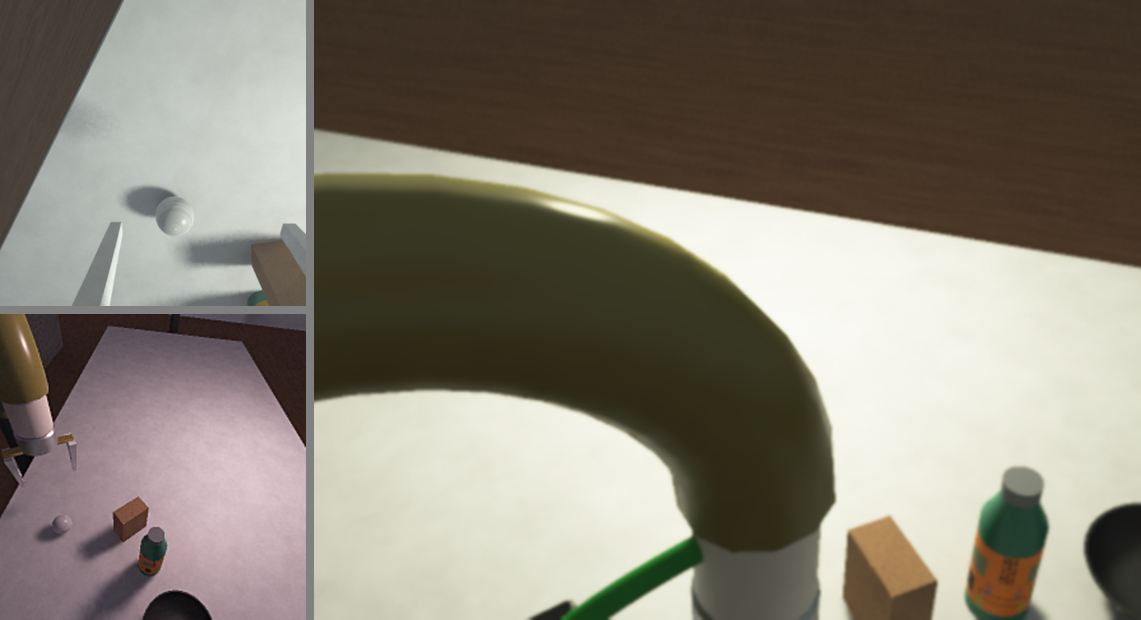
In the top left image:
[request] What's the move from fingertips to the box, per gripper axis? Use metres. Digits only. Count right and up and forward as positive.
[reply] [+0.108, -0.122, +0.063]
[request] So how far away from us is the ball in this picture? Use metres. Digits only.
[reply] 0.234
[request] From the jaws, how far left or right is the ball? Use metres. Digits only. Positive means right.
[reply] -0.010
